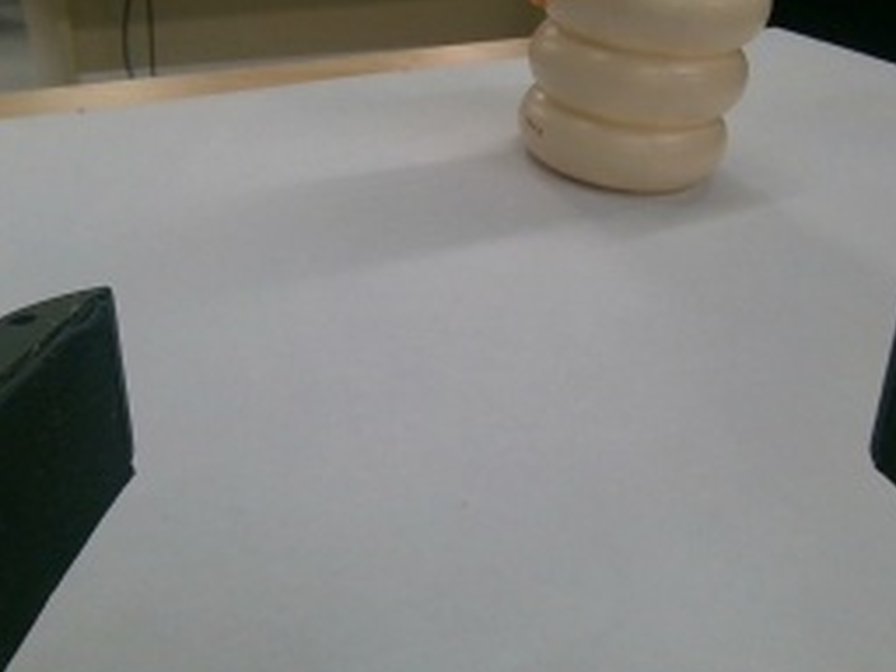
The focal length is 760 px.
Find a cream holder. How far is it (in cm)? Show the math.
Position in the image: (638, 64)
Endpoints: (528, 50), (743, 80)
Span in pixels = sqrt((743 - 528)**2 + (80 - 50)**2) = 217 px
Actual span ~ 9.8 cm
Depth = focal length * actual span / span in pixels = 760 * 9.8 / 217 = 34.3 cm
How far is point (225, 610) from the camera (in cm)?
16.6
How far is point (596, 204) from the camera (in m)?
0.351
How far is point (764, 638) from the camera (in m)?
0.171
